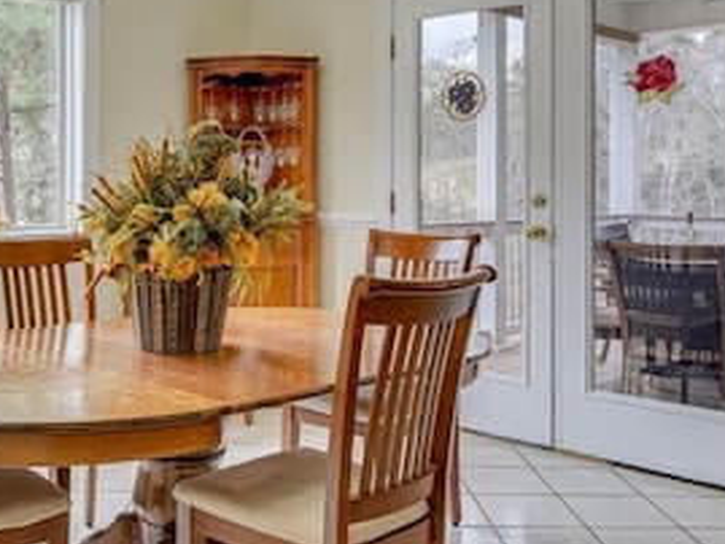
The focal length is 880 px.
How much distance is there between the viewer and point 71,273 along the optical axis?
3.88m

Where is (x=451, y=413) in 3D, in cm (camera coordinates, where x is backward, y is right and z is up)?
(-202, 18, -30)

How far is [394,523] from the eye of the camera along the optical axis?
192 cm

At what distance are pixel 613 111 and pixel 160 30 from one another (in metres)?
2.16

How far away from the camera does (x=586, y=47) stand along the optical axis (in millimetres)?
3634

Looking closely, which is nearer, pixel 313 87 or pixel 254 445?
pixel 254 445

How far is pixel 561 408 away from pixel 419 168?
1.22 meters

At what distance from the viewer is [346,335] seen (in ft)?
5.52

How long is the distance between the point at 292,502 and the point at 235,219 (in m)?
0.64

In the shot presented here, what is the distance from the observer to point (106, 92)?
13.2 ft

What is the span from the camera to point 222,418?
1.73m

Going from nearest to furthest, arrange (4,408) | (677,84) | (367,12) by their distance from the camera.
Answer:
(4,408)
(677,84)
(367,12)

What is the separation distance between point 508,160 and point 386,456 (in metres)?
2.32

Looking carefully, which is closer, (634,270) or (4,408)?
(4,408)

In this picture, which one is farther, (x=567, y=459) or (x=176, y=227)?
(x=567, y=459)

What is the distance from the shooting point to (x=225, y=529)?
1926mm

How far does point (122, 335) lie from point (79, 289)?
1.59 m

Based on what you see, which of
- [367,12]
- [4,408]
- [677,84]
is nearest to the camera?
[4,408]

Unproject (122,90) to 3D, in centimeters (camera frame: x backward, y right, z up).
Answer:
(-411, -117, 88)

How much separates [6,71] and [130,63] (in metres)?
0.62

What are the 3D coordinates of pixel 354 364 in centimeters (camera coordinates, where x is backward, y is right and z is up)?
(-169, -2, -17)

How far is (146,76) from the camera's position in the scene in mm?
4216

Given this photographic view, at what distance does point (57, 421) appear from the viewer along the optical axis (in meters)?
1.56
